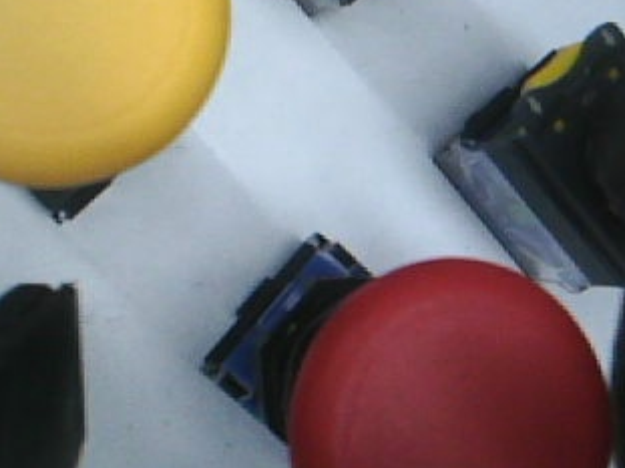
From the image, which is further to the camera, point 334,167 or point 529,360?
point 334,167

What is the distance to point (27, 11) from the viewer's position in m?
0.10

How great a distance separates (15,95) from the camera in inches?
3.95

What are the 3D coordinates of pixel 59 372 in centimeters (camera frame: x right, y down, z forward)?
(-2.8, 1.5, 11.3)

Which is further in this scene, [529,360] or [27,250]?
[27,250]

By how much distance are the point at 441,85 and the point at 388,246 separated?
34mm

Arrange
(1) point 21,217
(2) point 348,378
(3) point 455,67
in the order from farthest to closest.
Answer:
(3) point 455,67, (1) point 21,217, (2) point 348,378

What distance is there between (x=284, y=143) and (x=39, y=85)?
0.285ft

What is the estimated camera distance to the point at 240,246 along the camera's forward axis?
18.3 centimetres

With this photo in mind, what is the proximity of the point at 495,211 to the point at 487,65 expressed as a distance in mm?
32

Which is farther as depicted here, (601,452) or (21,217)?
(21,217)

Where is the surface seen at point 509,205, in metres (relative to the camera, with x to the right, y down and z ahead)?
(0.035, -0.005, 0.176)

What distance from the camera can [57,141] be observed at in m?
0.10

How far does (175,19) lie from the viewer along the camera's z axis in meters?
0.10

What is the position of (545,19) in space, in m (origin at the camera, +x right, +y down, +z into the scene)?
(0.048, -0.044, 0.199)

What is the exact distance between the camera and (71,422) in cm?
11.8

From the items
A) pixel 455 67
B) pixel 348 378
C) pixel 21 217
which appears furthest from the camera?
pixel 455 67

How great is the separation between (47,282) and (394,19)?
81 millimetres

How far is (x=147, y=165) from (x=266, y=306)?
36 millimetres

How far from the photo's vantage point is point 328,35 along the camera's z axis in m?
0.19

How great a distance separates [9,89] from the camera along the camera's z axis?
0.329 feet

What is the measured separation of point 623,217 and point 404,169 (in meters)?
0.05

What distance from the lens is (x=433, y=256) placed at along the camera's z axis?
0.630 feet
